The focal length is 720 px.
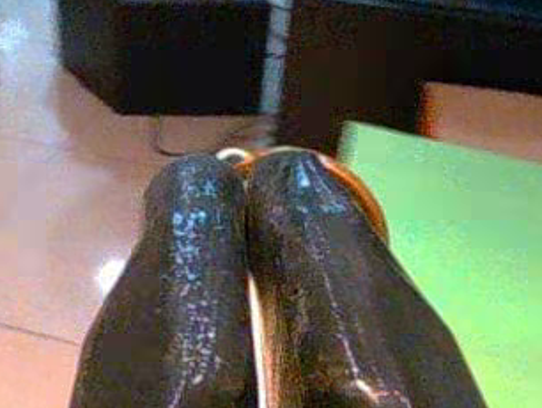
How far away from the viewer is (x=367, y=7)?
35.06 inches

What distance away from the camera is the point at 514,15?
879mm

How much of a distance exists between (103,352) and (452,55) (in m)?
0.901

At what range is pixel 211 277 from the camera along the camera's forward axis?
6.8 cm

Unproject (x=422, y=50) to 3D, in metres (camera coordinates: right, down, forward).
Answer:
(0.188, -0.194, 0.911)

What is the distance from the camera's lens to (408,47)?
91.1 centimetres

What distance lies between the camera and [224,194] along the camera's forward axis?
8.4 cm

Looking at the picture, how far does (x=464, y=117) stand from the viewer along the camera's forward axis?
0.859 meters

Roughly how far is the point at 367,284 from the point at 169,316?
1.9 cm

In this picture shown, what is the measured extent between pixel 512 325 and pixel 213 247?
1.448ft

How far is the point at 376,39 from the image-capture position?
35.89 inches

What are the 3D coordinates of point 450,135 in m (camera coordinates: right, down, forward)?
(0.199, -0.079, 0.828)

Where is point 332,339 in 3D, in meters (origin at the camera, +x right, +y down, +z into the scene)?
(0.005, 0.011, 0.064)

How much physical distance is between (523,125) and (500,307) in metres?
0.428

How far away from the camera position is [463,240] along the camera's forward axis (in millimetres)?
547

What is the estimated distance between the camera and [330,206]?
79mm
